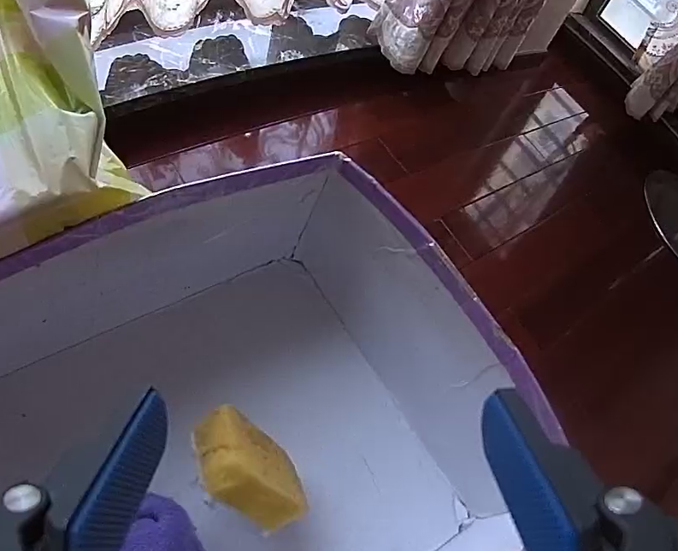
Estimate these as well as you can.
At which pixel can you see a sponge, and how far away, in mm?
[250, 467], 234 millimetres
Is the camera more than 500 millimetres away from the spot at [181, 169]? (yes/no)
yes
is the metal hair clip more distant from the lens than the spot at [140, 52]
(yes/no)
not in this picture
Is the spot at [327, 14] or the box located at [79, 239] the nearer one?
the box located at [79, 239]
